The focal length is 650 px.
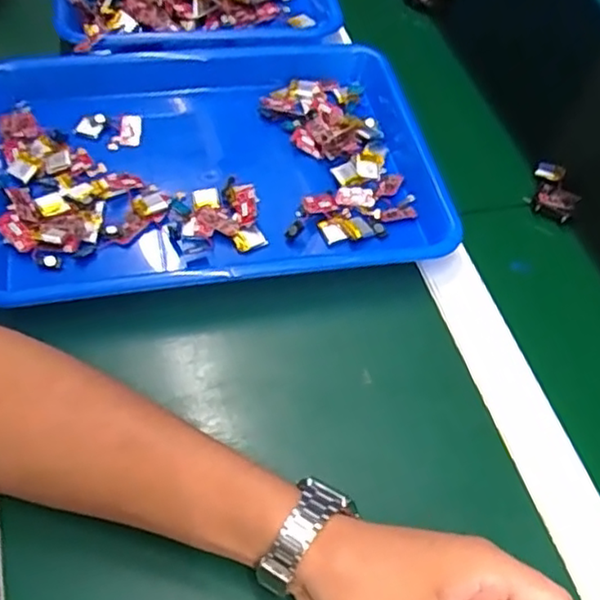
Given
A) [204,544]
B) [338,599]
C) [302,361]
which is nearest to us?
[338,599]

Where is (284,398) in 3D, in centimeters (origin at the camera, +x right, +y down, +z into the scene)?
(-0.9, 6.5, 40.8)

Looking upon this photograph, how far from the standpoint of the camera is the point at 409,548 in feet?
0.898

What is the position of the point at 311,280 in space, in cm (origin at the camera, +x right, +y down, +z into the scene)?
(0.9, -0.9, 47.1)

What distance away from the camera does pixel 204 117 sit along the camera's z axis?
0.578 meters

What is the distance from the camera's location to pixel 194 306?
1.482 ft

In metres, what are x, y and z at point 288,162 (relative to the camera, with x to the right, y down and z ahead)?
(-0.007, -0.101, 0.534)

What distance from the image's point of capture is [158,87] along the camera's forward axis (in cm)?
58.3

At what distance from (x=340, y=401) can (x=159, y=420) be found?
13.0 cm

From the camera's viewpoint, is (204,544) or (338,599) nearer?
(338,599)

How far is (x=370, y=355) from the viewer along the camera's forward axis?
0.432 meters

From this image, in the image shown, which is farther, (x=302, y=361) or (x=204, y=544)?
(x=302, y=361)

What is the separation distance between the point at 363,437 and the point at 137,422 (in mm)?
143

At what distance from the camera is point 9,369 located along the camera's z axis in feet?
1.073

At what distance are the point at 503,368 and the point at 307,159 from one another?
0.722ft

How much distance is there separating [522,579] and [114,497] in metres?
0.194

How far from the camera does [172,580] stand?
0.322 m

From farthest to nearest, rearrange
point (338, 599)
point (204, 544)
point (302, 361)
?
point (302, 361) > point (204, 544) > point (338, 599)

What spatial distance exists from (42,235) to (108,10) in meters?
0.255

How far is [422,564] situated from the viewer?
0.878 ft

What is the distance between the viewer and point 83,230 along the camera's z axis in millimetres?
466

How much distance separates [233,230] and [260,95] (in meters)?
0.158
